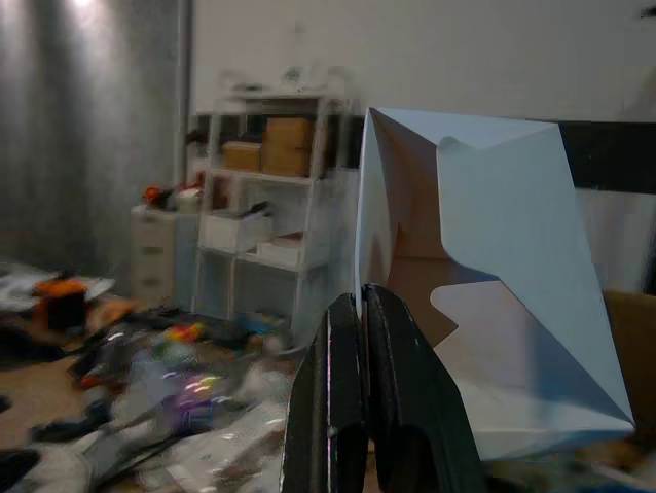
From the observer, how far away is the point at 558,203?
142 mm

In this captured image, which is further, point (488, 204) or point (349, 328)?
point (488, 204)

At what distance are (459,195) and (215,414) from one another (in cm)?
49.5

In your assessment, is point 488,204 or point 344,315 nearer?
point 344,315

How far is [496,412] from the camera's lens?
0.111 m

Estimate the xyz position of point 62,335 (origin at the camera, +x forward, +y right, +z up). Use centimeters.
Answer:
(77.0, -49.0, -16.3)

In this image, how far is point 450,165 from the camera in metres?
0.124

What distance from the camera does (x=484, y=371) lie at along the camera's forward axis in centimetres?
12.2

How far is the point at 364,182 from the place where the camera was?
0.123 metres

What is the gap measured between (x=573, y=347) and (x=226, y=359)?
24.75 inches

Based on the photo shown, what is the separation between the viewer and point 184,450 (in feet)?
1.443

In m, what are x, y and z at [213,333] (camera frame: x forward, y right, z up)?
(0.840, -0.230, -0.175)

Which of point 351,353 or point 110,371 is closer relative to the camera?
point 351,353

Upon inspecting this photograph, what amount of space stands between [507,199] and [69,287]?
87.8cm

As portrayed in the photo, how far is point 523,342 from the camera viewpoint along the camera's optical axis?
120 millimetres

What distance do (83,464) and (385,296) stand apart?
447 millimetres

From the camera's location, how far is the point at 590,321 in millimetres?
124
